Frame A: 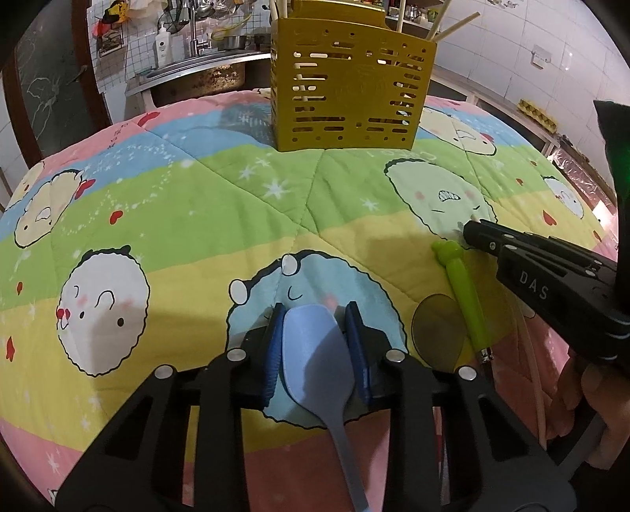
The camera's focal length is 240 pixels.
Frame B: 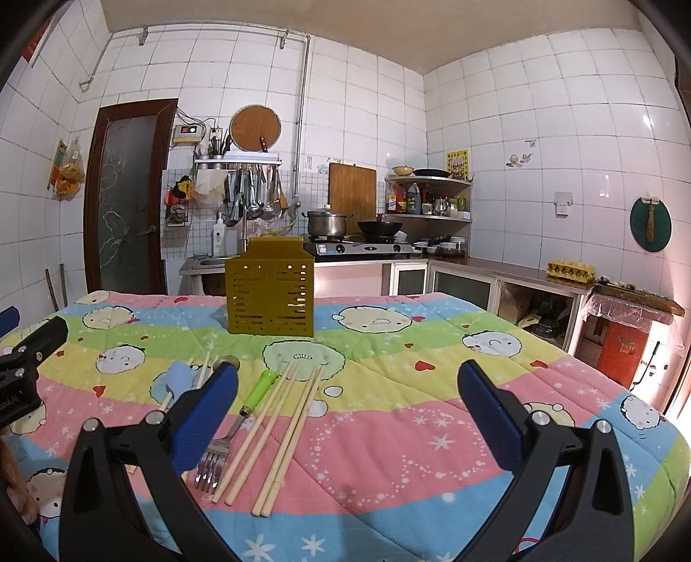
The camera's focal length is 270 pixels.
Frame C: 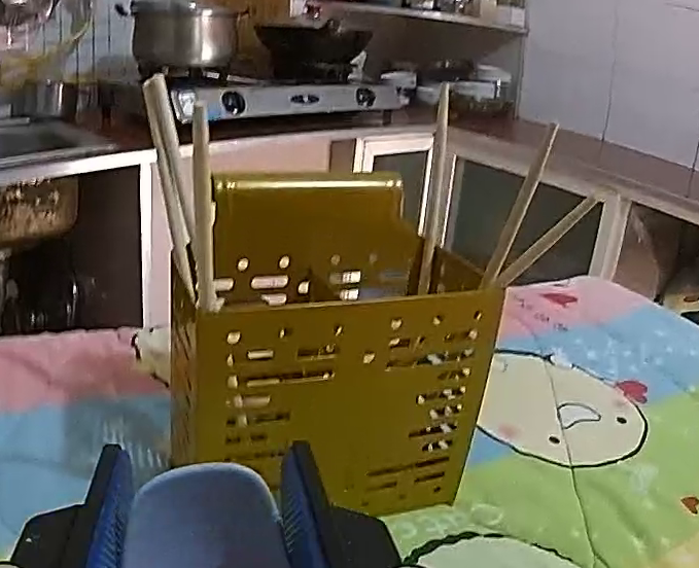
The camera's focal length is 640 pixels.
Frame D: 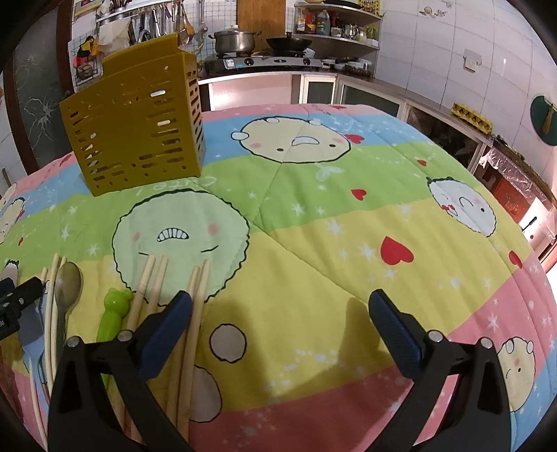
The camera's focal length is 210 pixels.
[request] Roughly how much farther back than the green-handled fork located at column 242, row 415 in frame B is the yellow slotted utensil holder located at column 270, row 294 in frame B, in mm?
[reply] ~199 mm.
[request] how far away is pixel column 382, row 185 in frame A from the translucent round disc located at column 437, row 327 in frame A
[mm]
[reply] ~117 mm.
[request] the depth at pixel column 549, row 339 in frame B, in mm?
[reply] ~1068 mm.
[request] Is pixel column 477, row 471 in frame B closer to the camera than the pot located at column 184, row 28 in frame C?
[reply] Yes.
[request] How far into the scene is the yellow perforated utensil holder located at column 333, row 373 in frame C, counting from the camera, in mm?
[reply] ~279 mm.
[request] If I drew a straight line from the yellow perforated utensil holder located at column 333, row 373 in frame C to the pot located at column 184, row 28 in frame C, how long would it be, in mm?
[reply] ~1188 mm.
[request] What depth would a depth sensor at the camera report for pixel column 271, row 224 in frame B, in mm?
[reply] ~1725 mm.
